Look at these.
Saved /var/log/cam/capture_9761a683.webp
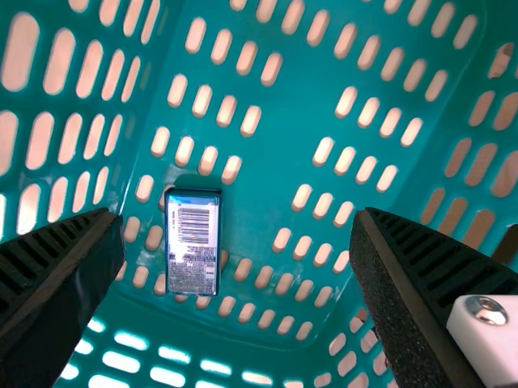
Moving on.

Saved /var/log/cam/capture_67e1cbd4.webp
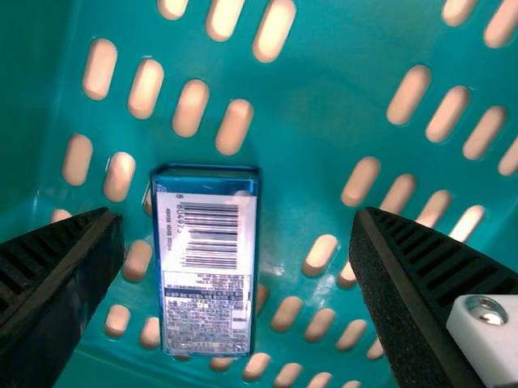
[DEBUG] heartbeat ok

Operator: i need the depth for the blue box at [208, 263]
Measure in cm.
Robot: The blue box at [208, 263] has a depth from the camera of 12 centimeters.
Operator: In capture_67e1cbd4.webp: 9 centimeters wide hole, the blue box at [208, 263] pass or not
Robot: Yes
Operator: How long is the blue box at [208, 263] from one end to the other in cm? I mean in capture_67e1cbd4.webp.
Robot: The estimate for the length of the blue box at [208, 263] is 8 centimeters.
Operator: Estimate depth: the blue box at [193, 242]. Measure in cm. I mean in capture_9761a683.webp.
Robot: The distance from the camera to the blue box at [193, 242] is 22 centimeters.
